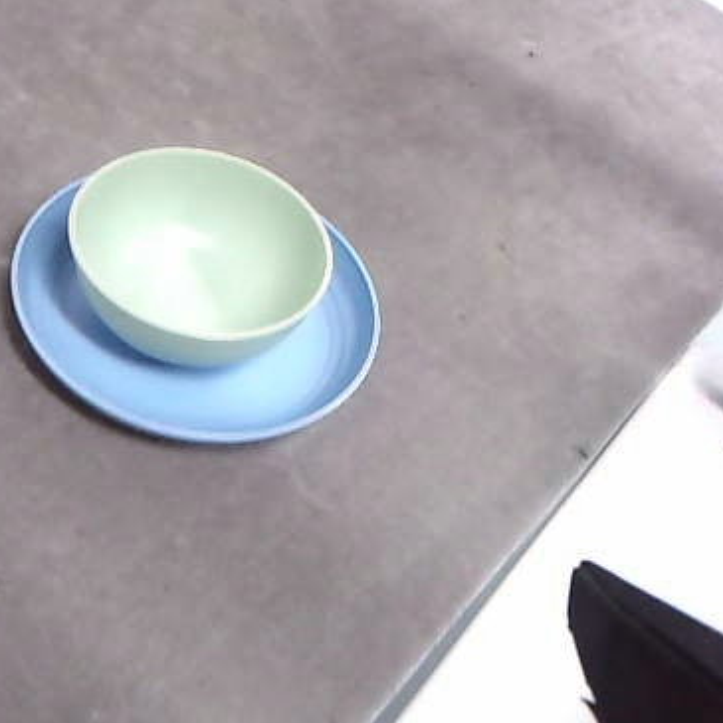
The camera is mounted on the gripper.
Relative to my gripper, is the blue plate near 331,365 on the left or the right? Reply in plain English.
Right, that's it.
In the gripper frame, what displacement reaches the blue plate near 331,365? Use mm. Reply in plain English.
It's 47 mm right, 94 mm down and 351 mm forward.
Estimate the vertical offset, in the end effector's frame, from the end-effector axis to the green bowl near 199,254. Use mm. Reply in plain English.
The gripper's vertical error to the green bowl near 199,254, expressed in its own frame, is 44 mm down.
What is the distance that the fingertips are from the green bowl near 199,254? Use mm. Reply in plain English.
roughly 407 mm
